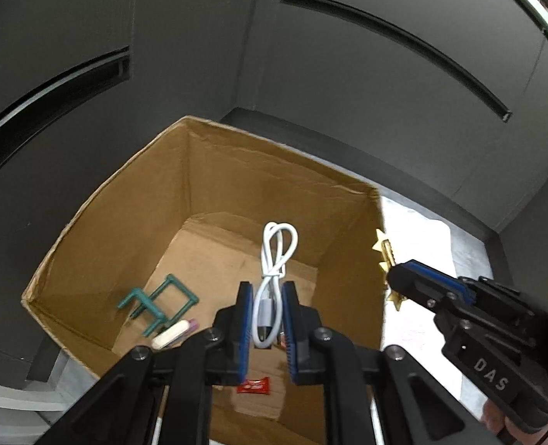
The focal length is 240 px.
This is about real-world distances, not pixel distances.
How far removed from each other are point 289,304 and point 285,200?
252mm

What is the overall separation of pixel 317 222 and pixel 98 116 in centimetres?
32.3

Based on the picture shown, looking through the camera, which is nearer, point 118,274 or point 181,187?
point 118,274

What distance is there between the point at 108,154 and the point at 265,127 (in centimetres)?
50.1

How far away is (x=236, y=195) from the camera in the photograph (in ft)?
1.20

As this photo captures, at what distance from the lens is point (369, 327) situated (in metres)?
0.18

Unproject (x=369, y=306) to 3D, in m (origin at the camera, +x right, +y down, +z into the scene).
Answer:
(0.088, 0.076, 0.194)

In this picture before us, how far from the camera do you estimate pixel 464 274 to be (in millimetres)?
535

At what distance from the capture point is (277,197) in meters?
0.35

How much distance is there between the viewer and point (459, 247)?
0.61 meters

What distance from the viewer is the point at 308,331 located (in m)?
0.08

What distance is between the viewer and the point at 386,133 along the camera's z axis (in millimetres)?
522

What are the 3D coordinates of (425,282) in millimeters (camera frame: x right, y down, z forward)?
(94, 36, 120)

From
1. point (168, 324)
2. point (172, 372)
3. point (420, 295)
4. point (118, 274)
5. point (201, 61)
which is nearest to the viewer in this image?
point (172, 372)

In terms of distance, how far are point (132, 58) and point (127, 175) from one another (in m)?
0.14

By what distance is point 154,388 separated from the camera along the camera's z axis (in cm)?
6.0

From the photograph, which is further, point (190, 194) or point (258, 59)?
point (258, 59)

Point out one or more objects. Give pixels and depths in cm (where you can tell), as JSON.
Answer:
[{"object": "red wrapper", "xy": [254, 386], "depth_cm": 27.2}, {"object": "open cardboard box", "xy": [223, 172], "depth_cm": 33.6}, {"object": "coiled white USB cable", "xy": [275, 265]}]
